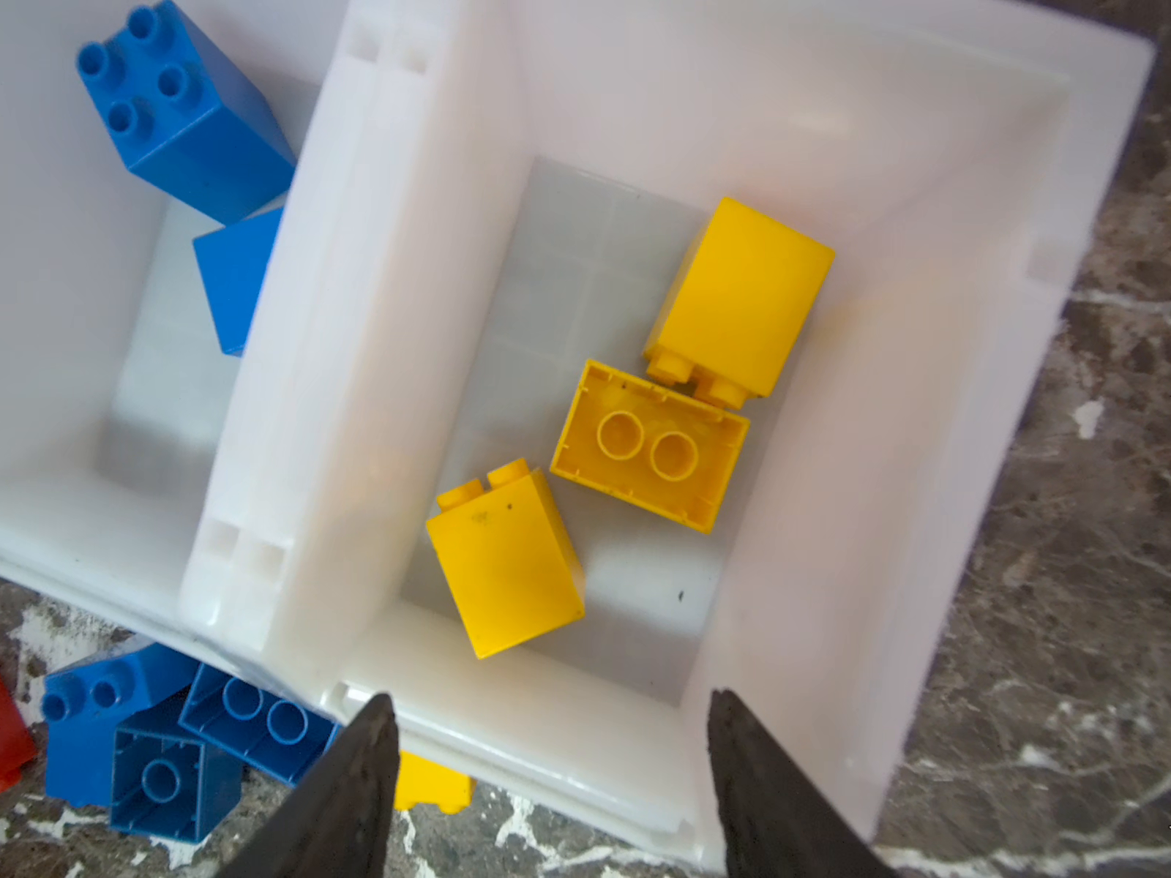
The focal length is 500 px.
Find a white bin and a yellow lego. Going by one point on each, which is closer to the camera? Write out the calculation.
White bin: at (922, 129), depth ≈ 9.5 cm
Yellow lego: at (752, 276), depth ≈ 12.5 cm
Comparison: 9.5 < 12.5
Closer: white bin
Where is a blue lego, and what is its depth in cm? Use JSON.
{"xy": [185, 114], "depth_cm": 13.0}
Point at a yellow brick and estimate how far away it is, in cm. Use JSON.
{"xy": [498, 532], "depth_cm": 13.3}
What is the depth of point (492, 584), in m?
0.13
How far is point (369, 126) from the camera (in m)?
0.09
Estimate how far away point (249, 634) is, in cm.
9.2
